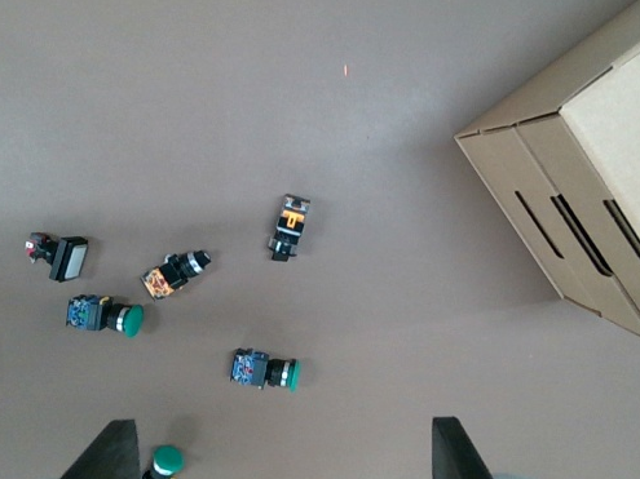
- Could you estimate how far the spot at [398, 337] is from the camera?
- 60.9 centimeters
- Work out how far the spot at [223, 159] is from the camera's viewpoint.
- 57.6 centimeters
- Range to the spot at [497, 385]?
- 62.1 centimeters
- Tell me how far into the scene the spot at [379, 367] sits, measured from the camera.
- 61.4 centimeters
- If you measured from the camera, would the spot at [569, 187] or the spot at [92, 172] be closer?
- the spot at [569, 187]
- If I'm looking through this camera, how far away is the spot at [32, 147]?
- 56.9 centimeters
